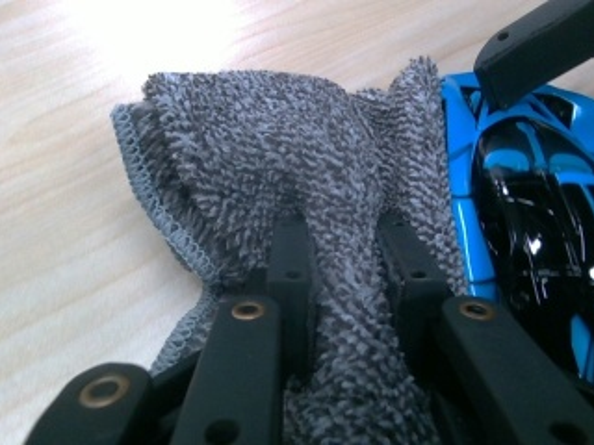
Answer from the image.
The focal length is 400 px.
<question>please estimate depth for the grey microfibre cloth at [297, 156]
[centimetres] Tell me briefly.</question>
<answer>Roughly 8.5 centimeters.</answer>
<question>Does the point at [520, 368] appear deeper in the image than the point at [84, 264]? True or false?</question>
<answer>false</answer>
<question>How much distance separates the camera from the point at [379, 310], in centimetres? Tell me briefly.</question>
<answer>Its depth is about 7.3 centimeters.</answer>
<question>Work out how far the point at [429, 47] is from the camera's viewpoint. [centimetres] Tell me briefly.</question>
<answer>That's 17.5 centimeters.</answer>
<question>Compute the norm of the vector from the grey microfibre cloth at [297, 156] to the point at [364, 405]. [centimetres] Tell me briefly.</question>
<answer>Around 4.9 centimeters.</answer>
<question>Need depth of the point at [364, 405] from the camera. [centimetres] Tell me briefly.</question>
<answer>The point at [364, 405] sits about 6.4 centimeters away.</answer>
